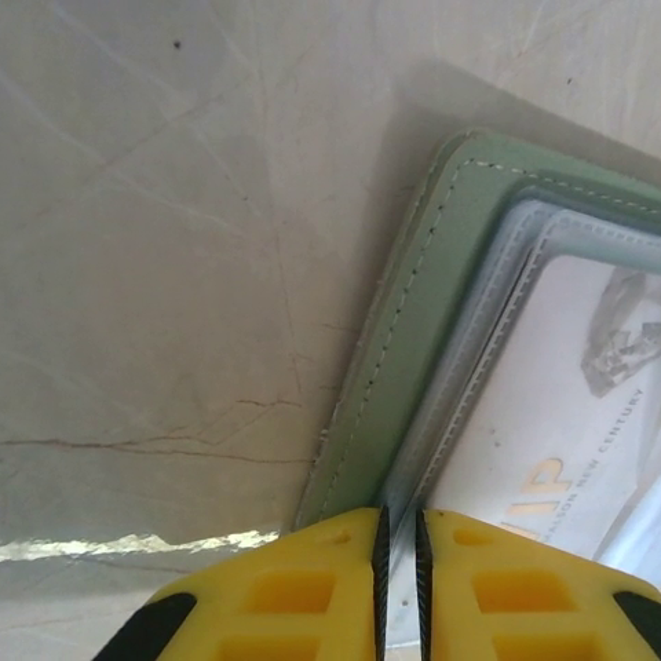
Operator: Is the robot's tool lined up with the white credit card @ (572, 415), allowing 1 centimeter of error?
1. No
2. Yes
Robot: 1
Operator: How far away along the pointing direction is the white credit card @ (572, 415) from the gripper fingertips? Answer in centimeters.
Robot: 1.1 centimeters
